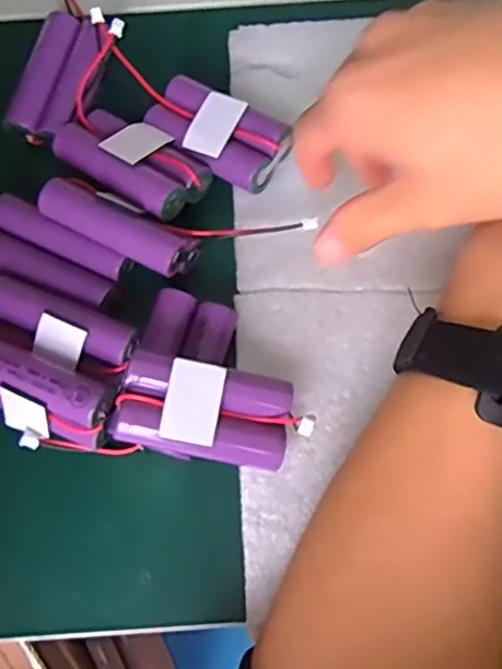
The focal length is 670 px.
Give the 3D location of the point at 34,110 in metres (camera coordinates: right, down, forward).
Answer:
(-0.103, -0.107, 0.318)

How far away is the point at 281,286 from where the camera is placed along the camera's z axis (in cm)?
29.9

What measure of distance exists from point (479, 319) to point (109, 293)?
0.522 ft

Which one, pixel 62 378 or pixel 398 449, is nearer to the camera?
pixel 398 449

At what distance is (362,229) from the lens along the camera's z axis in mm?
239

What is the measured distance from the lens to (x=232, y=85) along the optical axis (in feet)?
1.074

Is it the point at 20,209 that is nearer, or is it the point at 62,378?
the point at 62,378

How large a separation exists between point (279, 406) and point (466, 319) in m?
0.082

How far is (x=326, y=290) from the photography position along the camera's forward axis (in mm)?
296

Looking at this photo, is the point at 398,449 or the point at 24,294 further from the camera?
the point at 24,294

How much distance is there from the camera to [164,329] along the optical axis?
0.932 ft

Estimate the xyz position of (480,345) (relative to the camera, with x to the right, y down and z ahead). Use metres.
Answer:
(0.077, 0.004, 0.223)

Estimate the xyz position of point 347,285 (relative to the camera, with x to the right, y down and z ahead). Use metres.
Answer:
(0.043, -0.022, 0.296)

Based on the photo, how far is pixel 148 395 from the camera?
10.08 inches

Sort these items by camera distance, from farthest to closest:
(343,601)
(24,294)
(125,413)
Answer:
(24,294) > (125,413) > (343,601)

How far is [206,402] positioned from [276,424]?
0.030 metres

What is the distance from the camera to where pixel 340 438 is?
0.280 metres

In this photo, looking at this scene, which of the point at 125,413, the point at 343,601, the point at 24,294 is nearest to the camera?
the point at 343,601

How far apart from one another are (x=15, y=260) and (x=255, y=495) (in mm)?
146

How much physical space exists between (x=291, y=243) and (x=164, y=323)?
0.225ft

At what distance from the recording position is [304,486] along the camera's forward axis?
0.909 feet

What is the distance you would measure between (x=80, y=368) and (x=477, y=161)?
0.174 m

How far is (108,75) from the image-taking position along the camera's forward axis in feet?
1.106
